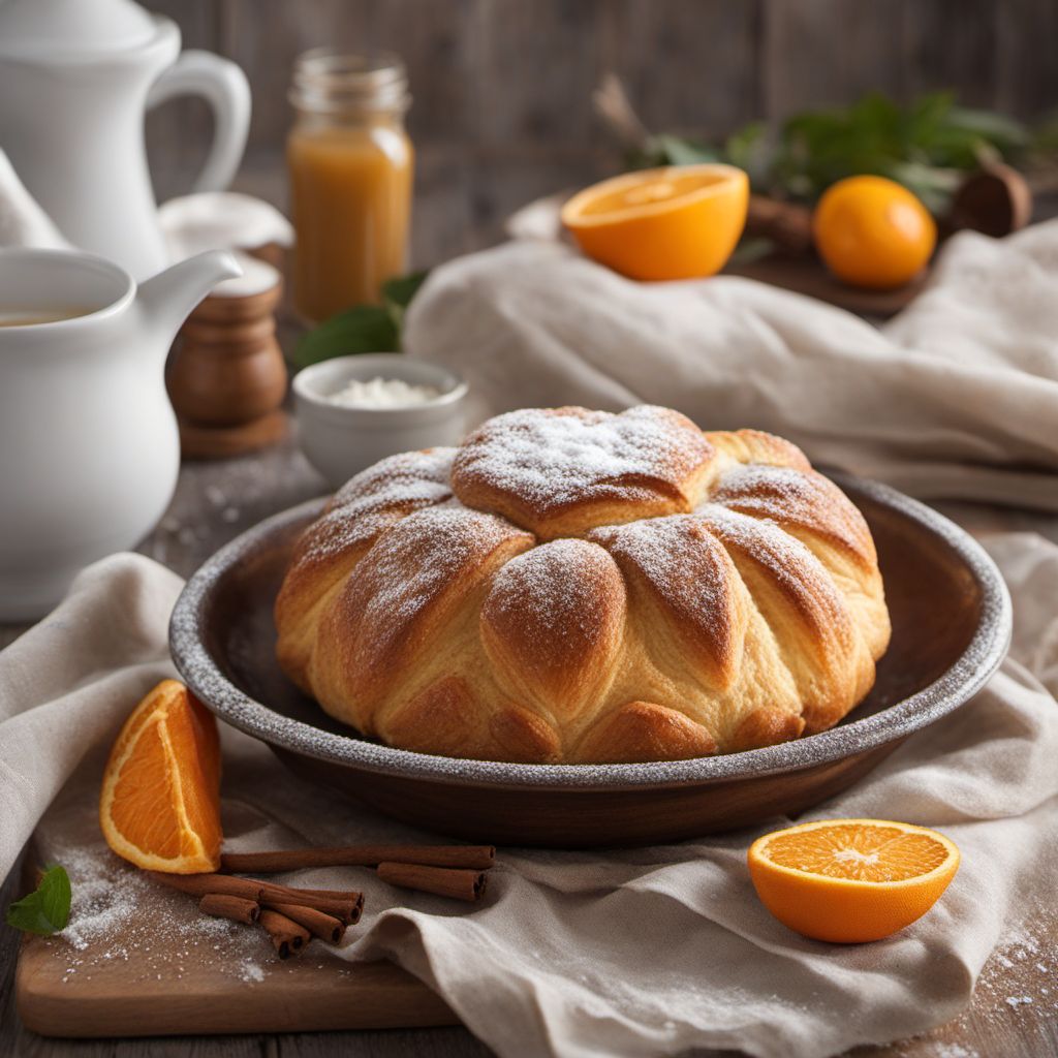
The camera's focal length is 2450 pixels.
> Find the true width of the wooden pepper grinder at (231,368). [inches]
2.2 in wide.
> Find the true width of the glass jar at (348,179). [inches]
2.6 in wide.
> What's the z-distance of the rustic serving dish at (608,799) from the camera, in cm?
Somewhere near 77.3 cm.
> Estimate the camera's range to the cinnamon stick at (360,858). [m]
Around 0.806 m.
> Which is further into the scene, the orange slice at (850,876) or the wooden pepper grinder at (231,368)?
That's the wooden pepper grinder.
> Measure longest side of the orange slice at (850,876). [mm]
62 mm, roughly.
